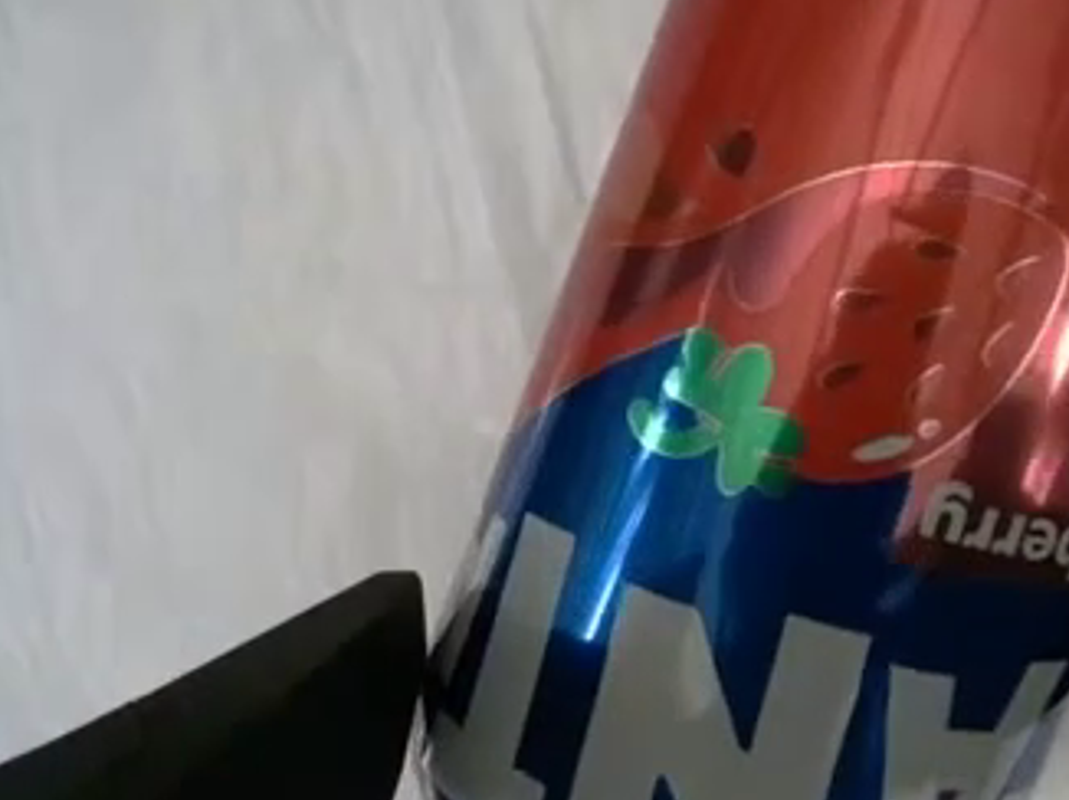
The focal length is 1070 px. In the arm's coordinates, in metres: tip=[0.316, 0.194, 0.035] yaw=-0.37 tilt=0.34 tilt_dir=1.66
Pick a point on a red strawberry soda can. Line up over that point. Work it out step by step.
Red strawberry soda can: at (919, 391)
Where the gripper would land: (759, 615)
Offset right in the image: about 0.014 m
Offset up in the image: about 0.023 m
Image right, in the arm's axes = (cos(yaw), sin(yaw)) = (cos(-0.37), sin(-0.37)) = (0.932, -0.362)
Image up, in the arm's axes = (-sin(yaw), cos(yaw)) = (0.362, 0.932)
Move = offset right * image right + offset up * image up = 0.014 * (0.932, -0.362) + 0.023 * (0.362, 0.932) = (0.021, 0.016) m
New position = tip + move = (0.316, 0.194) + (0.021, 0.016) = (0.337, 0.210) m
Distance to move = sqrt(0.021^2 + 0.016^2) = 0.026 m
Already lined up (within 0.02 m)? 0.026 >= 0.02, so no
